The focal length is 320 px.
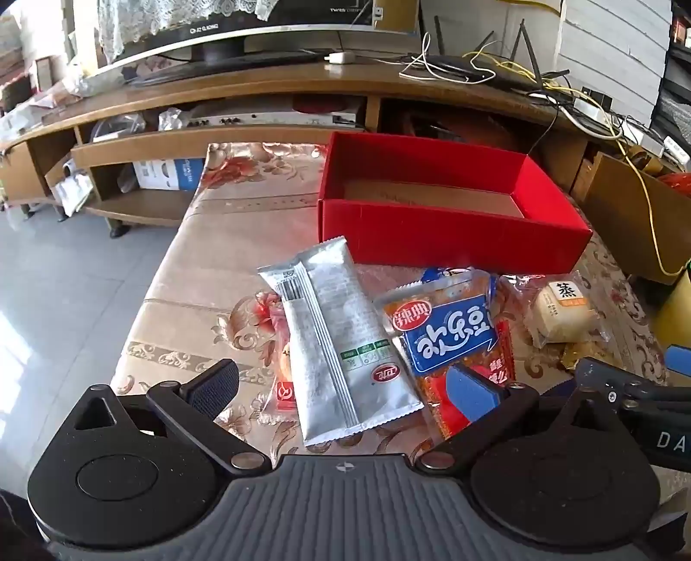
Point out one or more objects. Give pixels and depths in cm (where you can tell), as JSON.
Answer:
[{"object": "small red-and-white packet", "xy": [283, 394], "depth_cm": 19.5}, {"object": "floral-clothed worktop", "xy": [186, 302], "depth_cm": 26.5}, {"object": "blue-labelled spicy snack bag", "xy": [449, 336], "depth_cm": 19.1}, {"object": "clear-wrapped steamed cake", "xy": [562, 315]}]

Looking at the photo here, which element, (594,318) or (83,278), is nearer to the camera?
(594,318)

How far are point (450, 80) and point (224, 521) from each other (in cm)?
54.8

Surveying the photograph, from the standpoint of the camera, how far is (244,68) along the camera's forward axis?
1.654 ft

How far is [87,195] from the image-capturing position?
64.0 centimetres

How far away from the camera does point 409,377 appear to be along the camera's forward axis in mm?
195

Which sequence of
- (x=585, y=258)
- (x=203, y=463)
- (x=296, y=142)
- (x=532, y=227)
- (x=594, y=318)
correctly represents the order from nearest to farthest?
(x=203, y=463) < (x=594, y=318) < (x=532, y=227) < (x=585, y=258) < (x=296, y=142)

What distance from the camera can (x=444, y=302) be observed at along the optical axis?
0.201 metres

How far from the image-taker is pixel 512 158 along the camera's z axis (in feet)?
1.268

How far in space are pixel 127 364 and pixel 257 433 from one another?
12.7 centimetres

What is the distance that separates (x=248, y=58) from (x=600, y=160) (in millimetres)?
739

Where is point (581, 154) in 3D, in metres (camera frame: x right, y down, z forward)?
(0.467, -0.270, 0.471)

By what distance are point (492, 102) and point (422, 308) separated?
15.60 inches

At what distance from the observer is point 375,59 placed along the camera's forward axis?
0.600 metres

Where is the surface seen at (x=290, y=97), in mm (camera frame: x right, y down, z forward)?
(-100, -356, 512)

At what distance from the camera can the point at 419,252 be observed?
0.295 metres

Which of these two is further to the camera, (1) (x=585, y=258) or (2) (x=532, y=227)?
(1) (x=585, y=258)

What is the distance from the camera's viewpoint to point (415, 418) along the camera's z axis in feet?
0.685
